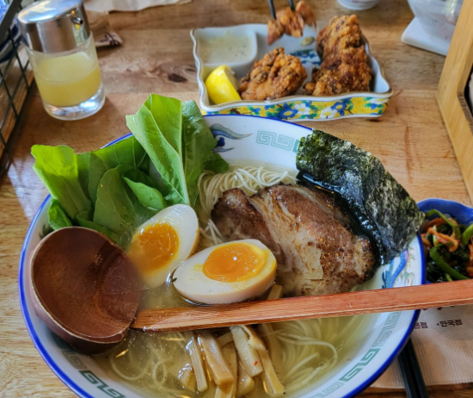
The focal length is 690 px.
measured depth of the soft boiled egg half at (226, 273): 15.3 inches
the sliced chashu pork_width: 2.4 inches
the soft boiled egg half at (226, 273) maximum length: 2.3 inches
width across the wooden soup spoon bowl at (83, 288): 2.7 inches
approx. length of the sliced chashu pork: 3.9 inches
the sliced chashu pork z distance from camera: 16.0 inches
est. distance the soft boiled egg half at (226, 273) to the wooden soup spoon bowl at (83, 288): 3.1 inches
